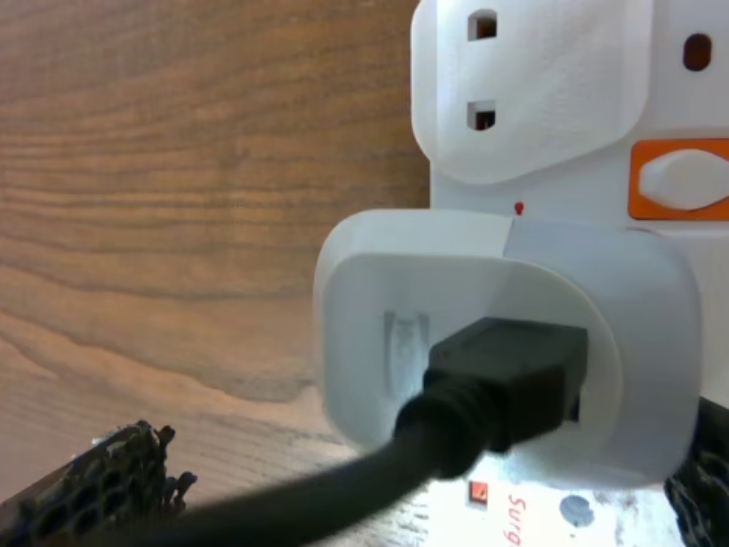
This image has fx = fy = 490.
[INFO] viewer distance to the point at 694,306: 69 millimeters.
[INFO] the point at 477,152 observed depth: 106 millimeters.
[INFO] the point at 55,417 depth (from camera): 248 millimeters.
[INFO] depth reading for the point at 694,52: 89 millimeters.
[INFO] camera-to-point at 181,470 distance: 211 millimeters.
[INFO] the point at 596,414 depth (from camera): 72 millimeters.
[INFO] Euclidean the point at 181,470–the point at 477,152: 182 millimeters.
